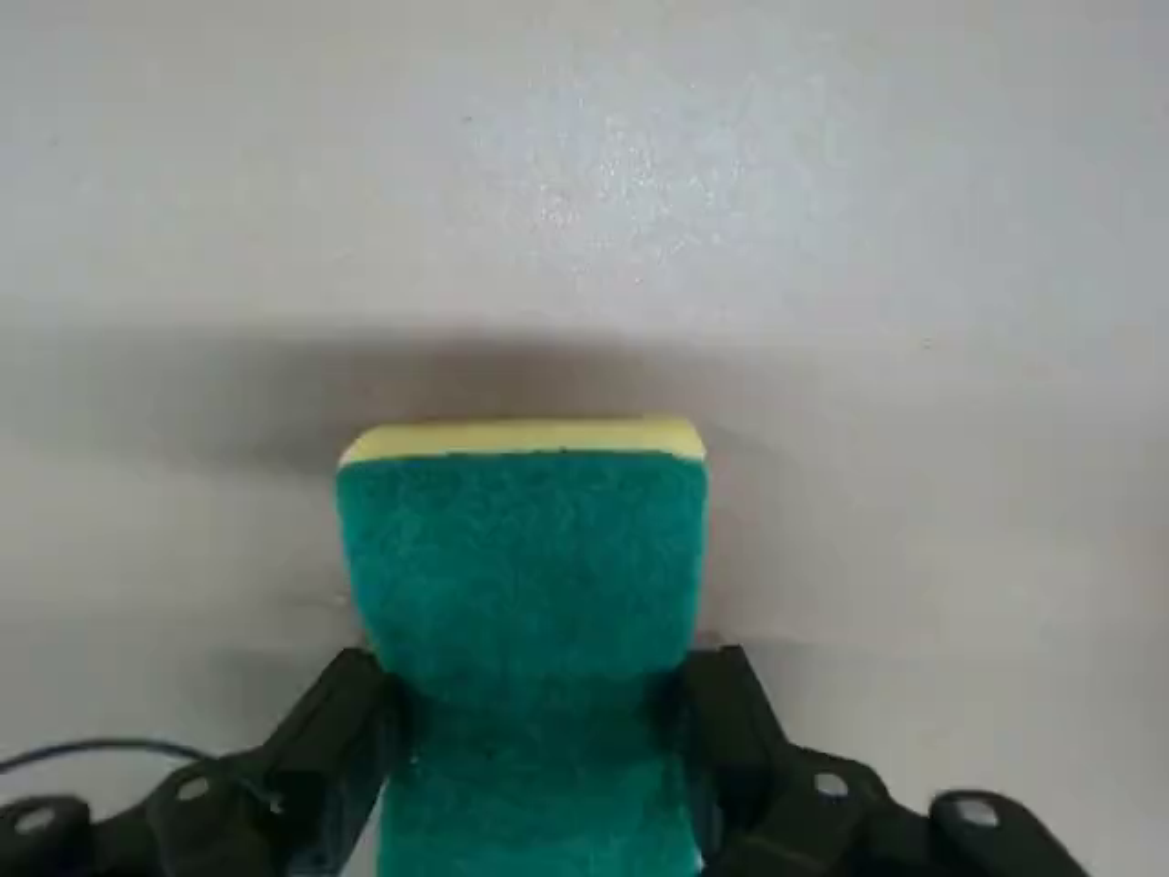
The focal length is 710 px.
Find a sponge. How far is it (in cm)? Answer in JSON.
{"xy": [525, 552], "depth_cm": 12.6}
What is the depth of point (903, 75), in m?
0.140
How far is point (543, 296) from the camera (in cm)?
14.6
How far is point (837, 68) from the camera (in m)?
0.140
